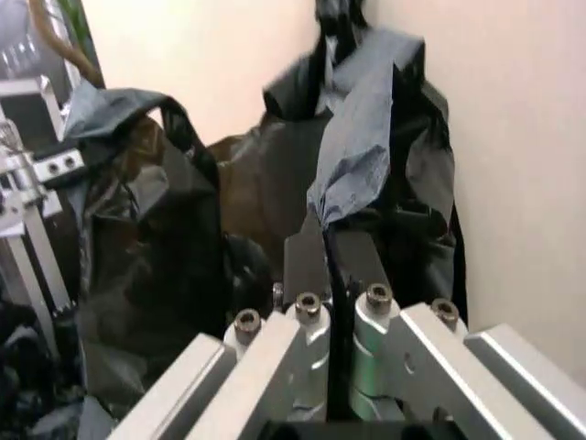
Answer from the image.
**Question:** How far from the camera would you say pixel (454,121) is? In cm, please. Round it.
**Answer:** Maybe 39 centimeters.

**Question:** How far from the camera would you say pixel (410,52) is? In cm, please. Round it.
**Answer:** Maybe 25 centimeters.

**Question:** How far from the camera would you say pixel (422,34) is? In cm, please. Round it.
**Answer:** Maybe 38 centimeters.

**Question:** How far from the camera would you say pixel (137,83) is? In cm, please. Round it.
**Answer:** Maybe 68 centimeters.

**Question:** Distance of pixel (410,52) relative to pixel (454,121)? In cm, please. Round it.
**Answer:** My estimate is 18 centimeters.

